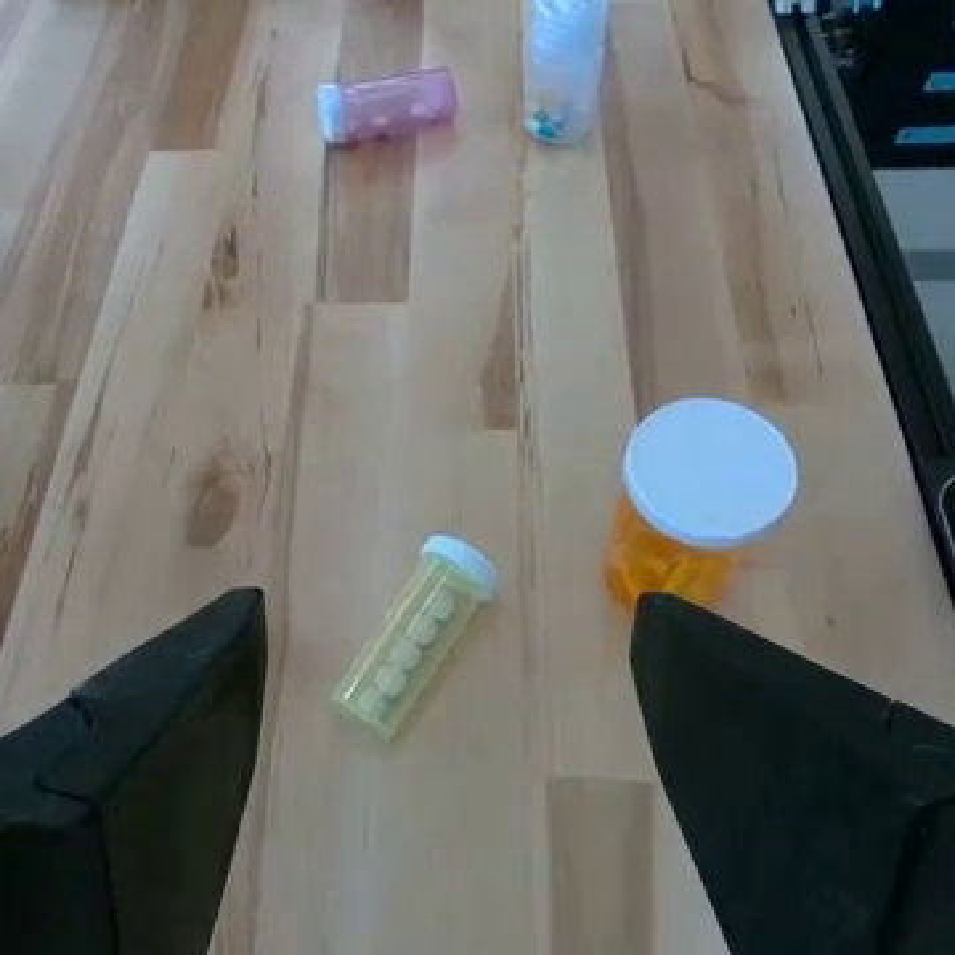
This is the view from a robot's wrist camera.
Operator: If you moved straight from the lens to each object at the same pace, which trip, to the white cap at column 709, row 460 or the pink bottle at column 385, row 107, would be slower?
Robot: the pink bottle
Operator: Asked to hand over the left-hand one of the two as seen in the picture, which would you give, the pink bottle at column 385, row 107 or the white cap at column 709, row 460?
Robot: the pink bottle
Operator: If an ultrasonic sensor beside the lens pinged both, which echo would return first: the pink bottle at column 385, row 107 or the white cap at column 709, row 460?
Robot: the white cap
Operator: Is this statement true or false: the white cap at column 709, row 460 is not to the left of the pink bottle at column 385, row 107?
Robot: true
